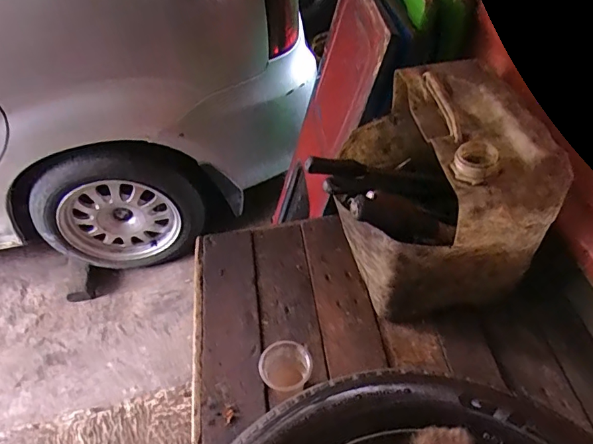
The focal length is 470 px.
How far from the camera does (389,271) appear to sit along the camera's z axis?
0.68 meters

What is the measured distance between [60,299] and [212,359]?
1232mm

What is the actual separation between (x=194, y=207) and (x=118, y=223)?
0.900 feet

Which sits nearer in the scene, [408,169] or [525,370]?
[525,370]

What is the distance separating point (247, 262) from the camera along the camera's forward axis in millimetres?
875

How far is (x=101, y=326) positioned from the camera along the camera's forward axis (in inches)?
64.13

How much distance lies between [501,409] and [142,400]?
1.13 metres

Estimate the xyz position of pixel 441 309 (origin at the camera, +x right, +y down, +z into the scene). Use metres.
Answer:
(0.235, 0.141, 0.757)

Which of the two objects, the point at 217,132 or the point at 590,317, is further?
the point at 217,132

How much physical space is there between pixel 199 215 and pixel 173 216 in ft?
0.31

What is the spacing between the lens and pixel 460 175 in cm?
59.3

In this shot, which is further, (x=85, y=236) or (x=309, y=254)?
(x=85, y=236)

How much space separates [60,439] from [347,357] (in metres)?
0.99

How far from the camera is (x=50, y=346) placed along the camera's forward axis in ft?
5.30

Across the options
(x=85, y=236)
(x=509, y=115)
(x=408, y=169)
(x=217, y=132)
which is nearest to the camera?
(x=509, y=115)

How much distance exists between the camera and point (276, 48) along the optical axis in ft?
4.49

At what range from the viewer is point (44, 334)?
5.383 ft

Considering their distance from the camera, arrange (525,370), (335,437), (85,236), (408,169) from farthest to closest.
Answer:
1. (85,236)
2. (408,169)
3. (525,370)
4. (335,437)

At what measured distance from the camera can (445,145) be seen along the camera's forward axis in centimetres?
64.0

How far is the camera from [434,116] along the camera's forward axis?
0.73 m

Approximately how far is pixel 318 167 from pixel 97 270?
4.458 ft

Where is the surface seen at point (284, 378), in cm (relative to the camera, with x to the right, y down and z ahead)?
(-1.8, 23.6, 70.3)

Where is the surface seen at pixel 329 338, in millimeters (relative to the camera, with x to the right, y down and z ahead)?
(54, 193, 770)
